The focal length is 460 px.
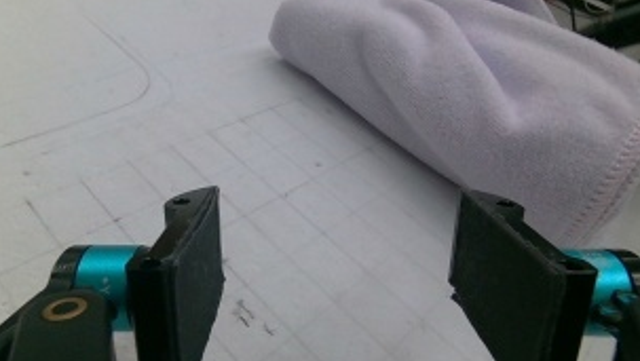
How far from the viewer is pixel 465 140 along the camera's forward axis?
202 millimetres

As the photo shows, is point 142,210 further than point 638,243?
No

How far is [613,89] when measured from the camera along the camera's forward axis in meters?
0.19

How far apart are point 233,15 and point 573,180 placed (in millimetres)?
221

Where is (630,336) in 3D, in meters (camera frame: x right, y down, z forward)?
(0.043, 0.022, 0.065)

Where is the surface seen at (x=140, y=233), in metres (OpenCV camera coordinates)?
(-0.062, 0.018, 0.155)

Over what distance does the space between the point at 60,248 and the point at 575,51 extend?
0.721 feet

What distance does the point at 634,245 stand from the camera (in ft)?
0.72

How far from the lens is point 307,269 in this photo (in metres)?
0.16

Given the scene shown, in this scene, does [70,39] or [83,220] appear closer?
[83,220]

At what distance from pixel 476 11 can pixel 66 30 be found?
21.1 cm

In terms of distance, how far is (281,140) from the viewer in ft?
0.70

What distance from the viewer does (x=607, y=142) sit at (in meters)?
0.18

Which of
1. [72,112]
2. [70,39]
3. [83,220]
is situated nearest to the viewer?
[83,220]

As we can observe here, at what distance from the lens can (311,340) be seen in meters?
0.14

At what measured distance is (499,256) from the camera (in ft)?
0.28

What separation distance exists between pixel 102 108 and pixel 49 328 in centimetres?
16.1

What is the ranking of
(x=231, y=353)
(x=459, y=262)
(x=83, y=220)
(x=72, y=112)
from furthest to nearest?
1. (x=72, y=112)
2. (x=83, y=220)
3. (x=231, y=353)
4. (x=459, y=262)

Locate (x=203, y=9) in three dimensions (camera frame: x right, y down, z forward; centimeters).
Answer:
(-7.5, -11.0, 29.5)

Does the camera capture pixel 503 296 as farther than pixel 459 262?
No

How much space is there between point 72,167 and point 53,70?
70 mm

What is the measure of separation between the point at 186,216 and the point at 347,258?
0.09 m

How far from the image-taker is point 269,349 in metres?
0.14
